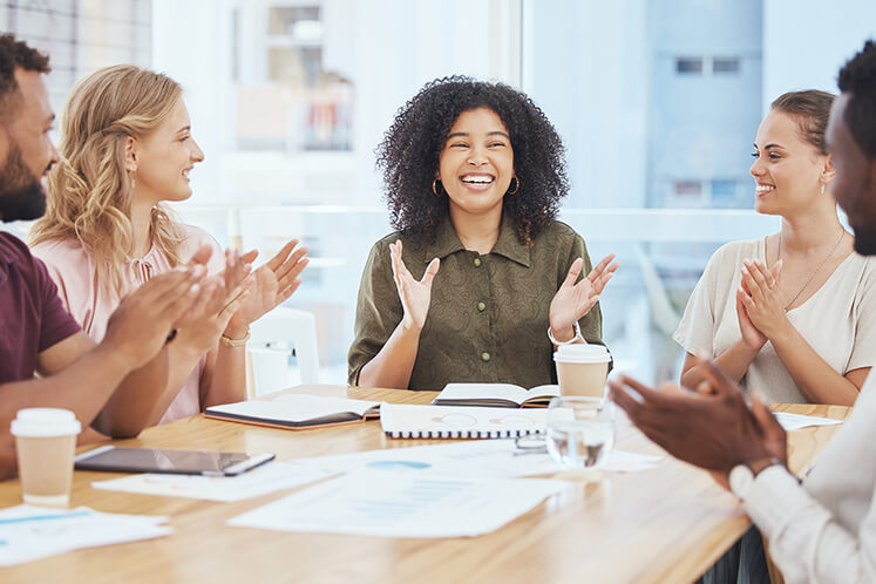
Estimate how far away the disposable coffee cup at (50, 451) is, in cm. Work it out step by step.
Edge pixels: (45, 407), (45, 506)
Physical size ≈ 12.6 cm
Size in the image = 506 - 407 = 99 px
Focal length ≈ 2070 px
Depth = focal length × physical size / size in the image = 2070 × 12.6 / 99 = 263.5 cm
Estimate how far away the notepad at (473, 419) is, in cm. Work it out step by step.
Edge pixels: (379, 421), (545, 425)
Physical size ≈ 25.0 cm
Size in the image = √((545 - 379)² + (425 - 421)²) = 166 px
Depth = focal length × physical size / size in the image = 2070 × 25.0 / 166 = 311.7 cm
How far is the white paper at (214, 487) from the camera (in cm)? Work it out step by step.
Edge pixels: (100, 490), (331, 470)
Physical size ≈ 31.0 cm
Size in the image = √((331 - 100)² + (490 - 470)²) = 232 px
Depth = focal length × physical size / size in the image = 2070 × 31.0 / 232 = 276.6 cm
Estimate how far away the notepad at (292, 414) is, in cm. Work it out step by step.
Edge pixels: (204, 410), (379, 410)
Physical size ≈ 27.0 cm
Size in the image = 379 - 204 = 175 px
Depth = focal length × physical size / size in the image = 2070 × 27.0 / 175 = 319.4 cm
